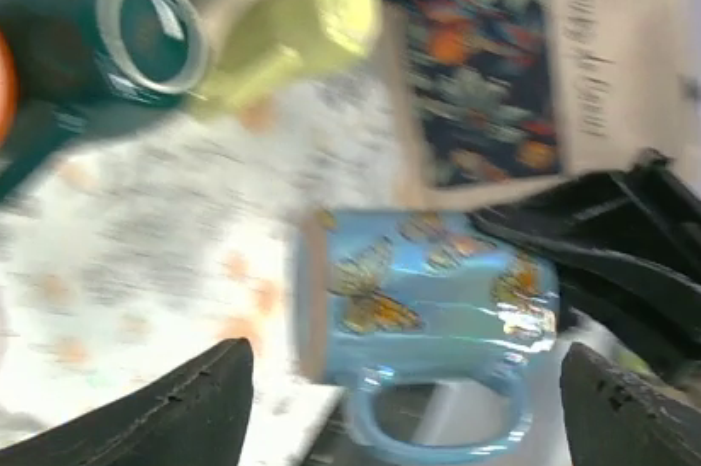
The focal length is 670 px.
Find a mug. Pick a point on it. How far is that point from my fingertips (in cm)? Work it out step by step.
Where the fingertips would meet: at (402, 356), depth: about 14.9 cm
Mug: at (405, 296), depth: about 29.4 cm
Ahead = object depth - fingertip depth = 29.4 - 14.9 = 14.5 cm
Right of the fingertips: about 0.0 cm
Down from the fingertips: about -0.7 cm
Distance = sqrt(ahead^2 + right^2 + down^2) = sqrt(14.5^2 + 0.0^2 + (-0.7)^2) = 14.5 cm
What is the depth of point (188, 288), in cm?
41.5
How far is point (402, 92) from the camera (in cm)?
62.1
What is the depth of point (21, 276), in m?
0.326
